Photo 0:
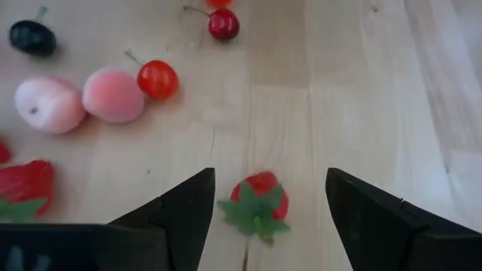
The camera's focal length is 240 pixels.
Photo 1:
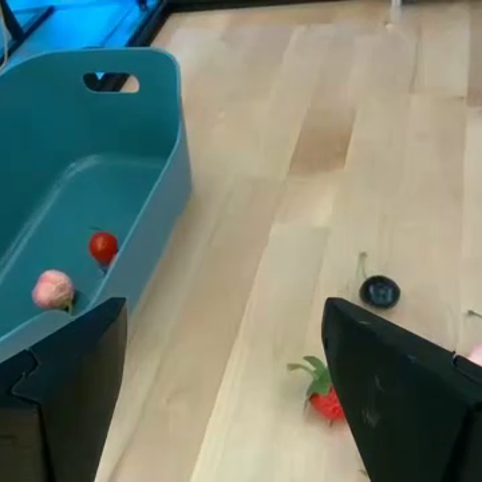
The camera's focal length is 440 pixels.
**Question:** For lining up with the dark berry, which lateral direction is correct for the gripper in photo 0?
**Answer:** Left

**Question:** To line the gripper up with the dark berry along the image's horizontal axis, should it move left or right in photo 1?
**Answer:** Right

